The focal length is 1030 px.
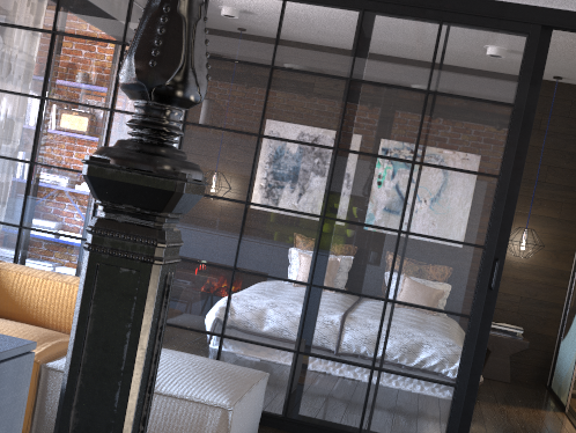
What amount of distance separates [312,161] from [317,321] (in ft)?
2.85

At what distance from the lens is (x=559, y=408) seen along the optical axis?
8.34 meters

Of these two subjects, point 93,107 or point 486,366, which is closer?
point 93,107

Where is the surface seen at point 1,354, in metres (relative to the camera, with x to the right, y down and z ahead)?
(-0.59, 0.28, 2.06)

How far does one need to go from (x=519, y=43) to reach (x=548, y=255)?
14.6 feet

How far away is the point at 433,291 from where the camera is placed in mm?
5519

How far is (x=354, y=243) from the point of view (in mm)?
5577

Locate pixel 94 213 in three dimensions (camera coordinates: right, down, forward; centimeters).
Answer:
(-110, -2, 577)

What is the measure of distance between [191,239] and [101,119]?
0.85 meters

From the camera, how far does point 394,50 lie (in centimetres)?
556

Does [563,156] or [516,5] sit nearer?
[516,5]

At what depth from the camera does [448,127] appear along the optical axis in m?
5.52

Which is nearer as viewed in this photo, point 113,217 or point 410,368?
point 113,217

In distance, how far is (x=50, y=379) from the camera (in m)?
4.43

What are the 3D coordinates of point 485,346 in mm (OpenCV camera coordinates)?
(1043, 694, 5516)

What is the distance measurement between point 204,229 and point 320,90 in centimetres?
99

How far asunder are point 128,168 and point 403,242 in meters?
3.79

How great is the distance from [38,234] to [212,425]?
2022 mm

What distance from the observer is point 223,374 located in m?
4.83

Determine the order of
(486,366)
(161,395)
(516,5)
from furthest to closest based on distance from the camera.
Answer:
(486,366), (516,5), (161,395)

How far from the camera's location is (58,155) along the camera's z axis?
19.0 ft

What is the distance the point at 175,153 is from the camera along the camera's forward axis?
1.92m

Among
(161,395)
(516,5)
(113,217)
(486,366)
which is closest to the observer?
(113,217)
